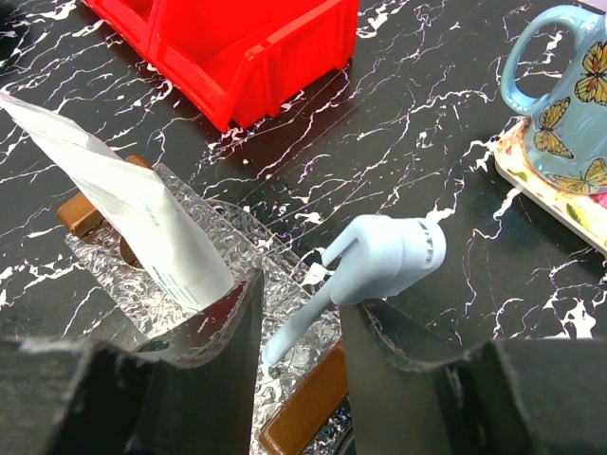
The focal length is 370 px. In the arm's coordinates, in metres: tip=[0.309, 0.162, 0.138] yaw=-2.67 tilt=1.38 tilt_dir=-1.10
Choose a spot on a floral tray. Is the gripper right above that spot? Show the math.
Floral tray: at (580, 212)
Going straight down, the gripper lands at: (308, 347)
Offset right in the picture: about 0.220 m
Offset up in the picture: about 0.099 m
Picture right, in the arm's axes = (cos(yaw), sin(yaw)) = (cos(-2.67), sin(-2.67)) = (-0.891, -0.454)
Picture up, in the arm's axes = (-sin(yaw), cos(yaw)) = (0.454, -0.891)
Move = offset right * picture right + offset up * picture up = 0.220 * (-0.891, -0.454) + 0.099 * (0.454, -0.891) = (-0.151, -0.188) m
New position = tip + move = (0.309, 0.162) + (-0.151, -0.188) = (0.158, -0.026) m
Length of the move = sqrt((-0.151)^2 + (-0.188)^2) = 0.241 m
Lined up (within 0.02 m)? 0.241 >= 0.02, so no
